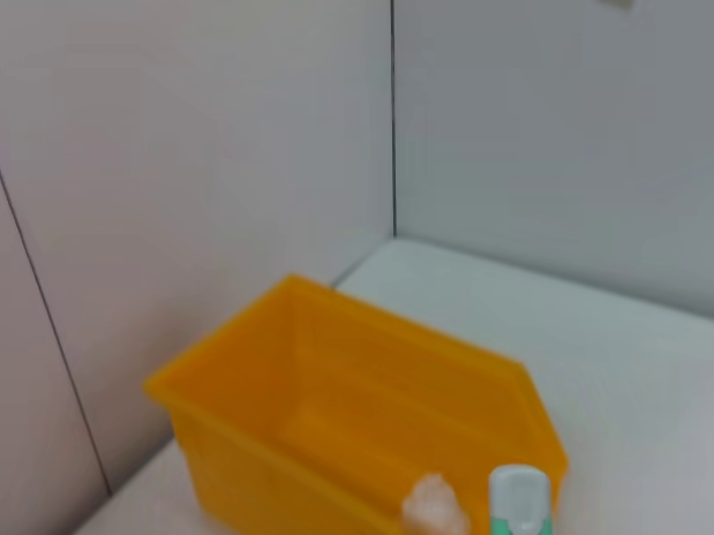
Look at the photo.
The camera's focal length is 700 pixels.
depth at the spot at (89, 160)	43.5 cm
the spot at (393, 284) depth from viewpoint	70.2 cm
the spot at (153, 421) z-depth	54.7 cm
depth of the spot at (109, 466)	52.0 cm
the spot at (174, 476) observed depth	51.3 cm
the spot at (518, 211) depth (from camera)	69.6 cm
